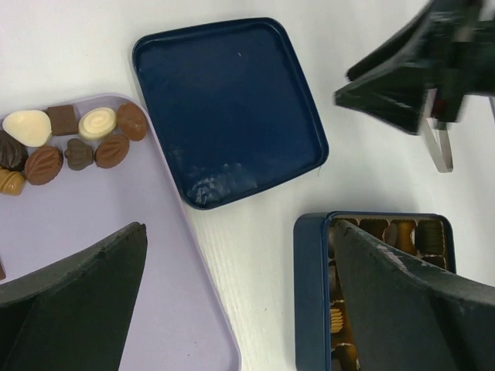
Locate the dark blue lid in 3D relative to the camera. Output x, y, z in millimetres, where the axes are x right, y down, z forward.
(-15, -90, 366)
